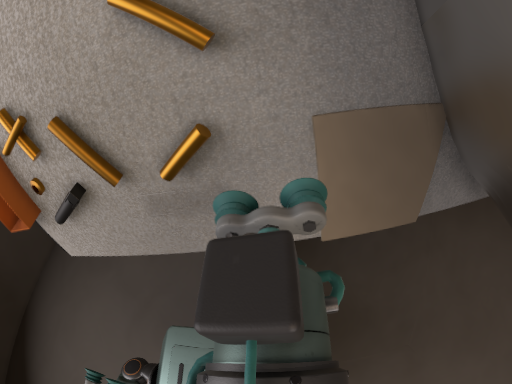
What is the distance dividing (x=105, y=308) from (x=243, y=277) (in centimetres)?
164.6

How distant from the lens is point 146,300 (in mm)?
1144

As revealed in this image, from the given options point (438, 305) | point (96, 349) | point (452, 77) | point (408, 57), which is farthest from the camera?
point (96, 349)

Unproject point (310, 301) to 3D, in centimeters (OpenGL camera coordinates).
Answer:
(2.2, -4.4, -8.1)

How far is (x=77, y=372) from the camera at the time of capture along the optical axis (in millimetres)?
767

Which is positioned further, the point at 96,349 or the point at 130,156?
the point at 96,349

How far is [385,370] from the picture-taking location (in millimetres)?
613

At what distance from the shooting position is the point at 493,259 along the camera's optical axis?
71.7 centimetres

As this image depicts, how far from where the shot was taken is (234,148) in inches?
9.74

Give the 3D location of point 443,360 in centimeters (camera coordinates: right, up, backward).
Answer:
(80.6, -72.4, -52.7)

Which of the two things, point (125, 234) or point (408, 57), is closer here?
point (408, 57)

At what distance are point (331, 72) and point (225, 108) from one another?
11.1 cm

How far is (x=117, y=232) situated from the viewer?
0.365 m

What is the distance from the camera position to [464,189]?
27.8 centimetres

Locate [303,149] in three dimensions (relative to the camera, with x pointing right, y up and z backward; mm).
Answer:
(53, 48, -246)

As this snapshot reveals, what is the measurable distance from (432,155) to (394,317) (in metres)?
0.903

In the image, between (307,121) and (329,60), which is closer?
(329,60)

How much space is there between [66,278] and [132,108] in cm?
212.5

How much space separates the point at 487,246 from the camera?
0.786 meters

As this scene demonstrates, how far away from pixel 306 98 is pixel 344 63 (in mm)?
53

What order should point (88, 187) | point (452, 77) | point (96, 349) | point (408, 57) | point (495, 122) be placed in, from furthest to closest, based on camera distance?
1. point (96, 349)
2. point (88, 187)
3. point (408, 57)
4. point (452, 77)
5. point (495, 122)

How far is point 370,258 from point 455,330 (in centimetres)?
61.0

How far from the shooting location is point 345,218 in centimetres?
31.9
